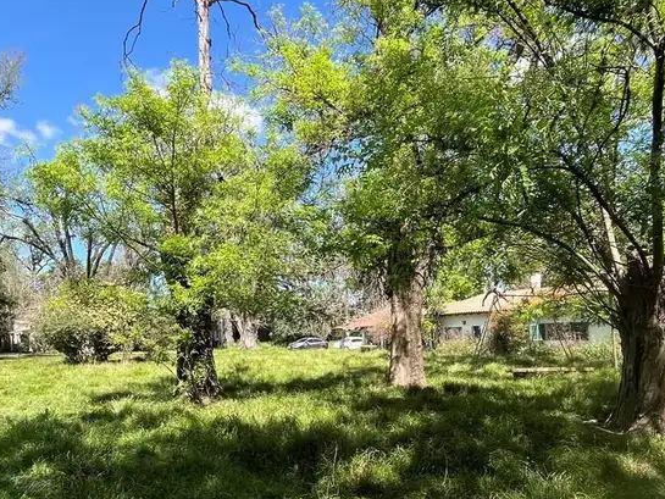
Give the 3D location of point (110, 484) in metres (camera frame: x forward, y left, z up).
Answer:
(4.34, 1.99, -2.11)

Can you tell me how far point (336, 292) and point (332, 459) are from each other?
88.7 ft

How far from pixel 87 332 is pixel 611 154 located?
1692 centimetres

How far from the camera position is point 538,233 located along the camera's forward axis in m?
6.19

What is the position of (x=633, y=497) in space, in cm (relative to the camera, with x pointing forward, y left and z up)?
(417, -254, -210)

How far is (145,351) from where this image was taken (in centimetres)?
865

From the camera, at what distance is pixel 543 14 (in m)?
6.76

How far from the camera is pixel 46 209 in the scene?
8596mm

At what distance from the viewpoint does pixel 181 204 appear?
861 centimetres

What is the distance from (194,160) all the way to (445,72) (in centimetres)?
387

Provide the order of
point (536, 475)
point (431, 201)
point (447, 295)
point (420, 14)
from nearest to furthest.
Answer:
point (536, 475)
point (431, 201)
point (420, 14)
point (447, 295)

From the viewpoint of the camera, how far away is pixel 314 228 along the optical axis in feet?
28.6

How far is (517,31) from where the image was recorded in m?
7.18

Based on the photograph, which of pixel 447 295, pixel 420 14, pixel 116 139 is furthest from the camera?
pixel 447 295

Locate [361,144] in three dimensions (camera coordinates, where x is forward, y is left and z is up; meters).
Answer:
(8.91, -0.46, 1.64)

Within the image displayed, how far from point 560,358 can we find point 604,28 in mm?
12748

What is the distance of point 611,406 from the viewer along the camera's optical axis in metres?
7.60

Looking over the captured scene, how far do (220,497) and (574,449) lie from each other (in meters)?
3.73

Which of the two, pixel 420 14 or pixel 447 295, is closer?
pixel 420 14

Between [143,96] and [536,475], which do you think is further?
[143,96]

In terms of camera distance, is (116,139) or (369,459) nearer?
(369,459)

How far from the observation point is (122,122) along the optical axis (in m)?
8.17

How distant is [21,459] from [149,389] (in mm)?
4754
